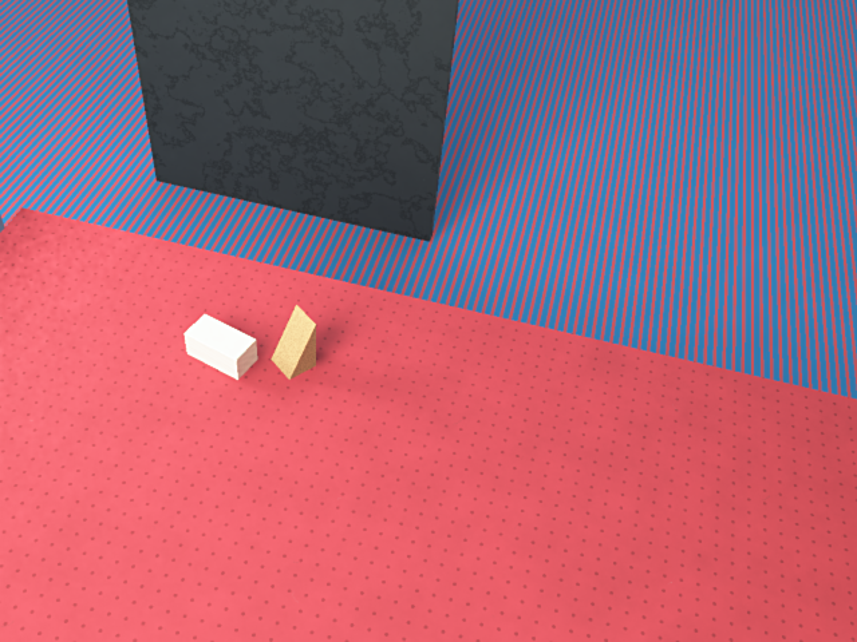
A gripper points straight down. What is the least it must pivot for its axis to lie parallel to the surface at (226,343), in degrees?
90
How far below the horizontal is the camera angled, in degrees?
47
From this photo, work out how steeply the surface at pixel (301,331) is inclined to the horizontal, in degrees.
62
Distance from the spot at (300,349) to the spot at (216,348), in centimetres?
10
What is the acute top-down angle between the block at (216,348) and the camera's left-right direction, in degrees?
29
